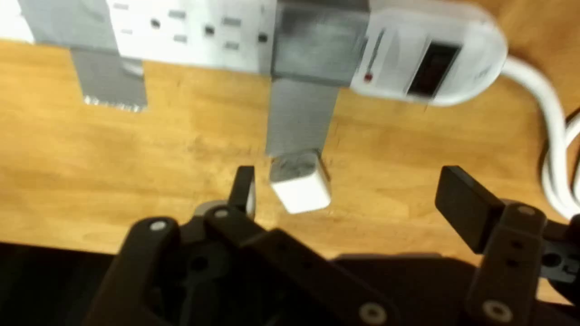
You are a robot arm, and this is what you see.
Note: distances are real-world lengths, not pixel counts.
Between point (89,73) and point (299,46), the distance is 6.1 inches.
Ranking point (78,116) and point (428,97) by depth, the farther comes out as point (78,116).
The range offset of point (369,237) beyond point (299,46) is 7.5 inches.
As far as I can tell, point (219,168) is 11.8 inches from the camera.
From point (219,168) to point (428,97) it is 7.3 inches.
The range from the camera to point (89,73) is 9.2 inches.
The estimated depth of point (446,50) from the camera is 6.9 inches.
